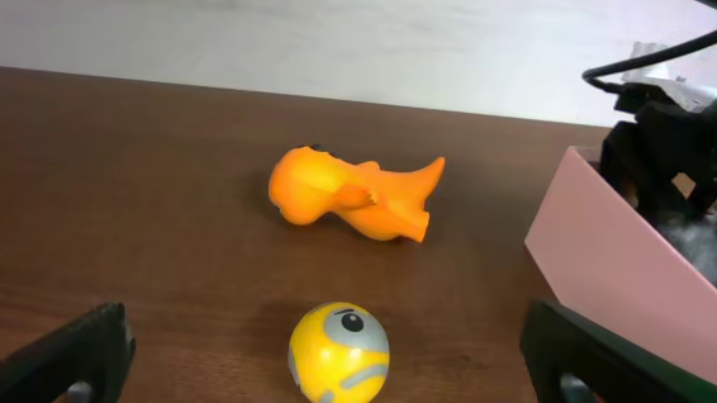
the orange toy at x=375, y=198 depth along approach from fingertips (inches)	8.3
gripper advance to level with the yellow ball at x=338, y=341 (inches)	3.4
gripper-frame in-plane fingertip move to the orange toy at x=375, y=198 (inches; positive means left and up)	(-1.4, -3.3)
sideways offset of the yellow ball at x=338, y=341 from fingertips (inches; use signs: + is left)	-0.2
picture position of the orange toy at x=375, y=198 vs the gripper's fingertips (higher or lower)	higher
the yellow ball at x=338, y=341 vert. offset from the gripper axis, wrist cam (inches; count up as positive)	-4.1
